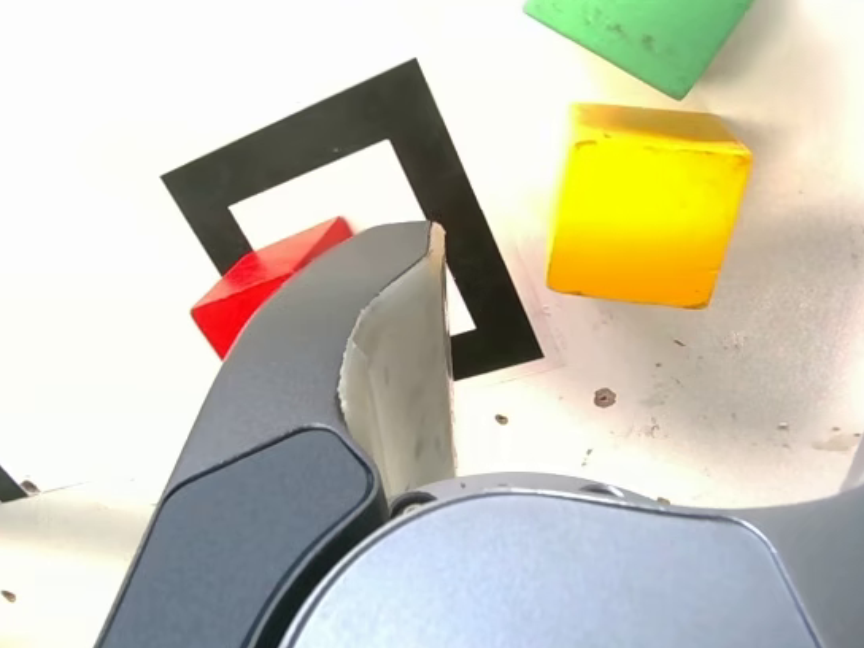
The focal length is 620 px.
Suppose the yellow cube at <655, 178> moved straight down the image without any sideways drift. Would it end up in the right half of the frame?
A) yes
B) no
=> A)
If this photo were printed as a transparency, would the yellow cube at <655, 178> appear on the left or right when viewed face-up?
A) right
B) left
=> A)
